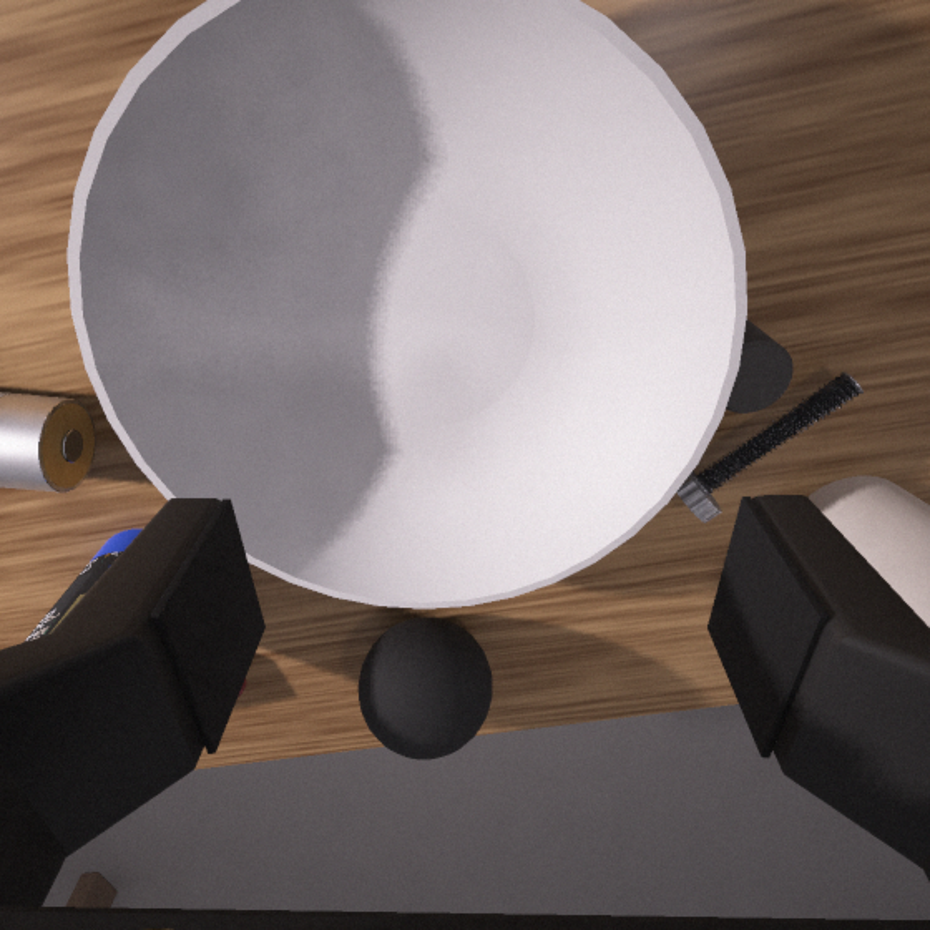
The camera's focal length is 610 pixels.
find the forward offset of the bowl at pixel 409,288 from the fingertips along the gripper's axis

About 13.2 cm.

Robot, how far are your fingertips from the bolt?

About 16.7 cm.

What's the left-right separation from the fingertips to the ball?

Left: 1.9 cm.

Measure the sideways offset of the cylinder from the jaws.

Right: 8.5 cm.

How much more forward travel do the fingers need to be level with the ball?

About 8.7 cm.

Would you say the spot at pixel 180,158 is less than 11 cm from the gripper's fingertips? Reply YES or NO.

NO.

